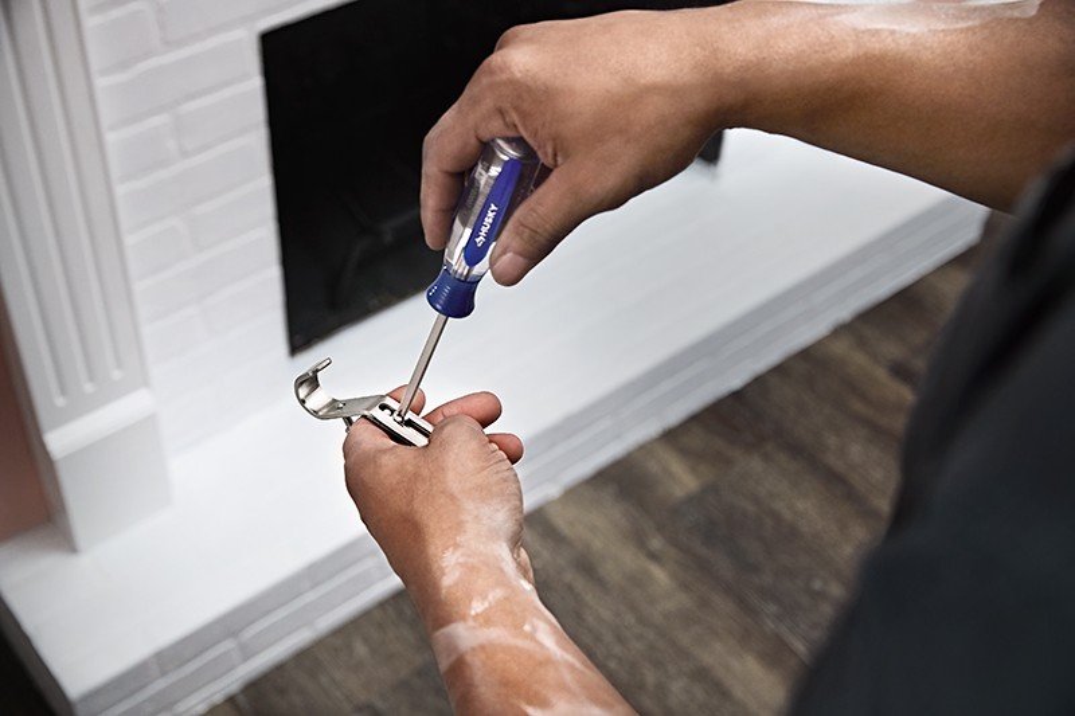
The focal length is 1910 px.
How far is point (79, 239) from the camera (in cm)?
125.5
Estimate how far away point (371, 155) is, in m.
1.59
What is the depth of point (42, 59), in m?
1.16
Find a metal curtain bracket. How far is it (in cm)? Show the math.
Location: (359, 409)
Edge pixels: (294, 384), (429, 434)
Apparent size = √((429 − 294)² + (434 − 384)²) = 144 px
True size ≈ 8.0 cm
Distance from the camera = focal length × true size / apparent size = 1910 × 8.0 / 144 = 106.1 cm
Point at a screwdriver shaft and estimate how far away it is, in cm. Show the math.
Location: (421, 366)
Edge pixels: (399, 419), (442, 315)
Apparent size = √((442 − 399)² + (419 − 315)²) = 113 px
True size ≈ 6.2 cm
Distance from the camera = focal length × true size / apparent size = 1910 × 6.2 / 113 = 104.8 cm
